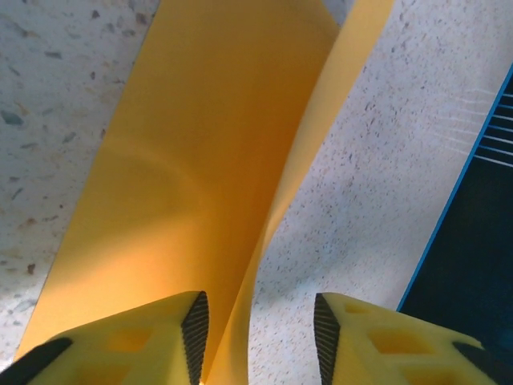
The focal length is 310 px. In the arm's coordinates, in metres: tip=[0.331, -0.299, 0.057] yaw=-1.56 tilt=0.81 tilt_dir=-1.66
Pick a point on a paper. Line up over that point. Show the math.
Paper: at (203, 160)
Spot straight below the gripper: (175, 238)
Error right in the image ≈ 0.017 m
Error up in the image ≈ 0.028 m
Image right, in the arm's axes = (cos(yaw), sin(yaw)) = (cos(-1.56), sin(-1.56)) = (0.011, -1.000)
Image up, in the arm's axes = (-sin(yaw), cos(yaw)) = (1.000, 0.011)
Move = error right · image right + error up · image up = 0.017 · (0.011, -1.000) + 0.028 · (1.000, 0.011) = (0.028, -0.017) m
Goal = tip + move = (0.331, -0.299) + (0.028, -0.017) = (0.359, -0.316) m
Distance to move = √(0.028² + (-0.017)²) = 0.033 m
Lined up before the move (within 0.02 m)? 0.033 ≥ 0.02, so no
